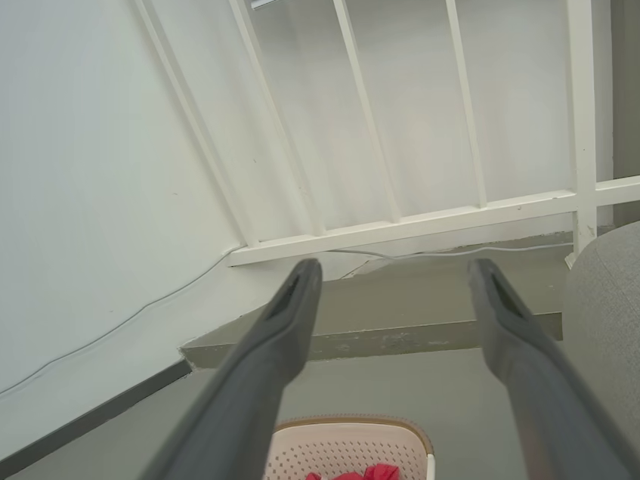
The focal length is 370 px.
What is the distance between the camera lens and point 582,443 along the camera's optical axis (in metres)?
0.052

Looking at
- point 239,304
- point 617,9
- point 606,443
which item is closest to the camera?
point 606,443

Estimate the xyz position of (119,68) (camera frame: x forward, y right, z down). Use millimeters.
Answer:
(814, -403, -351)

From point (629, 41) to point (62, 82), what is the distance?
1.155m

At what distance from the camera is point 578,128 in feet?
1.980

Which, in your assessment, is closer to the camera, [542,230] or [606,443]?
[606,443]

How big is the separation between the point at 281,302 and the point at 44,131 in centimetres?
89.9

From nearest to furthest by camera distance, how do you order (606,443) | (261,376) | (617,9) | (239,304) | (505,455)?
(606,443), (261,376), (505,455), (617,9), (239,304)

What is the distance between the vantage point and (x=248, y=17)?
0.712 m

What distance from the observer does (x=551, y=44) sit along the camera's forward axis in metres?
0.743

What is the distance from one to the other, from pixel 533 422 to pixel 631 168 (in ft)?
3.330

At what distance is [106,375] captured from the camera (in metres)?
0.955

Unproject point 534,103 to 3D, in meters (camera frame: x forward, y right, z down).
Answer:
(0.809, 0.514, -0.330)

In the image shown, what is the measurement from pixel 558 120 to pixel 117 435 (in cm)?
126.9

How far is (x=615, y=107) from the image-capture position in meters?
0.752

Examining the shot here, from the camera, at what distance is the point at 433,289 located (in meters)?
0.846

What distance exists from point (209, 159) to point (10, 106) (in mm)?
357

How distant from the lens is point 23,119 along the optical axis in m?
0.774

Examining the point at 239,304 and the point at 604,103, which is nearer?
the point at 604,103

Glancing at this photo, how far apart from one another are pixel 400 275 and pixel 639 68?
2.352ft

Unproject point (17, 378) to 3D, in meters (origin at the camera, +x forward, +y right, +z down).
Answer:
(0.881, -0.645, 0.297)

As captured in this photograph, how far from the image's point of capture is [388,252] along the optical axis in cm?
107.1

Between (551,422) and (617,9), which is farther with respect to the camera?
(617,9)
